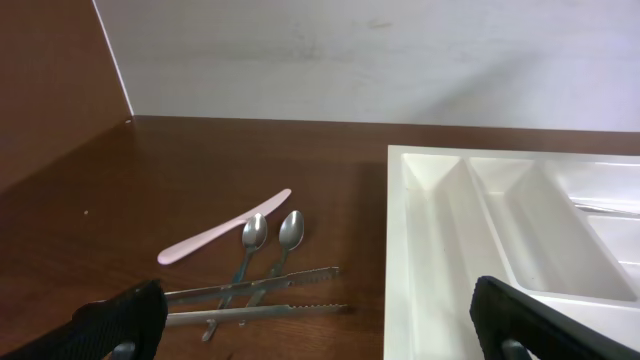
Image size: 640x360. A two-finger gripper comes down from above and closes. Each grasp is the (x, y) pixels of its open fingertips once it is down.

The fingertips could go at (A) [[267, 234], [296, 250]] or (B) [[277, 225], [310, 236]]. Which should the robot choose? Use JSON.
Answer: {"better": "B", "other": "slips"}

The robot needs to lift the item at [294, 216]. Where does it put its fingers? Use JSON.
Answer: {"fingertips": [[278, 225], [308, 239]]}

